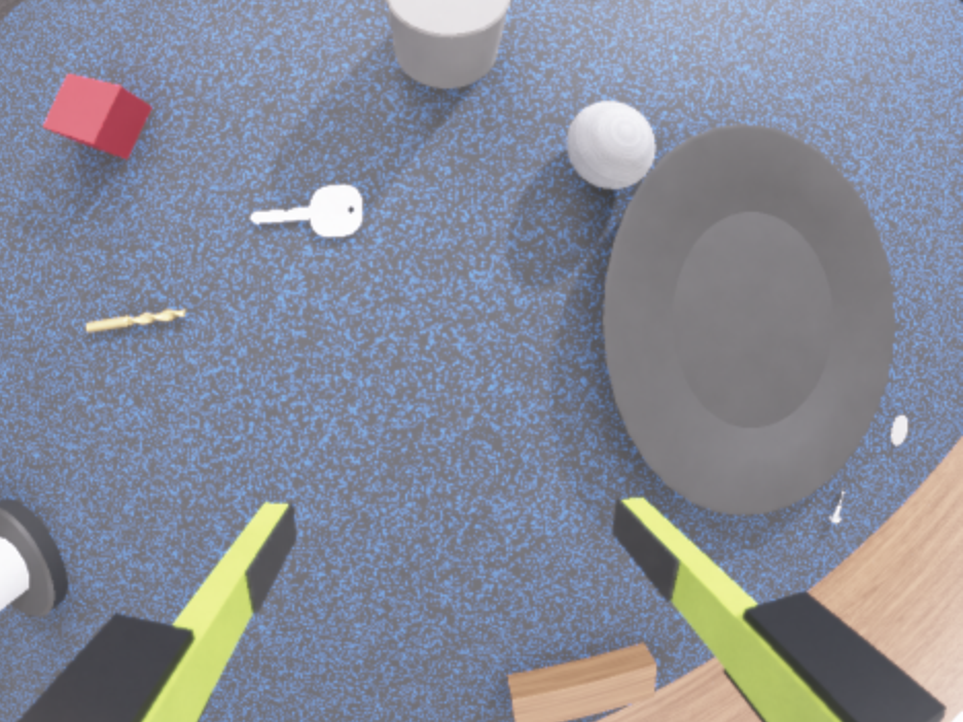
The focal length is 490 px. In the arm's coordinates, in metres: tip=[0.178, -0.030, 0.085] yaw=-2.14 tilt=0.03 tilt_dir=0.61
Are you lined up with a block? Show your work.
Block: pixel (583, 688)
Spot straight below the gripper: (448, 435)
Offset right in the picture ≈ 0.081 m
Offset up in the picture ≈ -0.155 m
Picture right, in the arm's axes = (cos(yaw), sin(yaw)) = (cos(-2.14), sin(-2.14)) = (-0.539, -0.842)
Picture up, in the arm's axes = (-sin(yaw), cos(yaw)) = (0.842, -0.539)
Move = offset right · picture right + offset up · picture up = 0.081 · (-0.539, -0.842) + (-0.155) · (0.842, -0.539) = (-0.174, 0.015) m
Target = tip + move = (0.178, -0.030) + (-0.174, 0.015) = (0.004, -0.015) m
Length of the move = √((-0.174)² + 0.015²) = 0.175 m
Lined up (within 0.02 m)? 0.175 ≥ 0.02, so no
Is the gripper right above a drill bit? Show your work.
Drill bit: pixel (134, 319)
Spot straight below the gripper: (448, 435)
Offset right in the picture ≈ -0.171 m
Offset up in the picture ≈ 0.061 m
Picture right, in the arm's axes = (cos(yaw), sin(yaw)) = (cos(-2.14), sin(-2.14)) = (-0.539, -0.842)
Picture up, in the arm's axes = (-sin(yaw), cos(yaw)) = (0.842, -0.539)
Move = offset right · picture right + offset up · picture up = -0.171 · (-0.539, -0.842) + 0.061 · (0.842, -0.539) = (0.144, 0.111) m
Target = tip + move = (0.178, -0.030) + (0.144, 0.111) = (0.322, 0.081) m
Length of the move = √(0.144² + 0.111²) = 0.182 m
Lined up (within 0.02 m)? 0.182 ≥ 0.02, so no
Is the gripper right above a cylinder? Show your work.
Cylinder: pixel (447, 23)
Spot straight below the gripper: (448, 435)
Offset right in the picture ≈ -0.002 m
Offset up in the picture ≈ 0.184 m
Picture right, in the arm's axes = (cos(yaw), sin(yaw)) = (cos(-2.14), sin(-2.14)) = (-0.539, -0.842)
Picture up, in the arm's axes = (-sin(yaw), cos(yaw)) = (0.842, -0.539)
Move = offset right · picture right + offset up · picture up = -0.002 · (-0.539, -0.842) + 0.184 · (0.842, -0.539) = (0.156, -0.097) m
Target = tip + move = (0.178, -0.030) + (0.156, -0.097) = (0.334, -0.127) m
Length of the move = √(0.156² + (-0.097)²) = 0.184 m
Lined up (within 0.02 m)? 0.184 ≥ 0.02, so no
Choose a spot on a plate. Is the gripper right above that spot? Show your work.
Plate: pixel (747, 319)
Spot straight below the gripper: (448, 435)
Offset right in the picture ≈ 0.166 m
Offset up in the picture ≈ 0.061 m
Picture right, in the arm's axes = (cos(yaw), sin(yaw)) = (cos(-2.14), sin(-2.14)) = (-0.539, -0.842)
Picture up, in the arm's axes = (-sin(yaw), cos(yaw)) = (0.842, -0.539)
Move = offset right · picture right + offset up · picture up = 0.166 · (-0.539, -0.842) + 0.061 · (0.842, -0.539) = (-0.038, -0.173) m
Target = tip + move = (0.178, -0.030) + (-0.038, -0.173) = (0.140, -0.203) m
Length of the move = √((-0.038)² + (-0.173)²) = 0.177 m
Lined up (within 0.02 m)? 0.177 ≥ 0.02, so no
